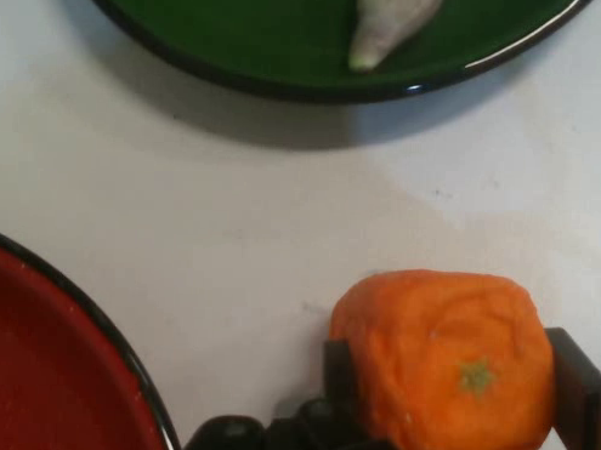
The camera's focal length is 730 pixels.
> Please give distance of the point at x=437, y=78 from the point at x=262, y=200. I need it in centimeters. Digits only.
7.3
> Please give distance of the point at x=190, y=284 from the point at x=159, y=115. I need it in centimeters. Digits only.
6.4
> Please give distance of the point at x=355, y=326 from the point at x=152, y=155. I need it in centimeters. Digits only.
12.1
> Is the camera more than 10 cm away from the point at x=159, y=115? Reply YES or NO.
YES
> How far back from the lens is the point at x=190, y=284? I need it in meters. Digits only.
0.255
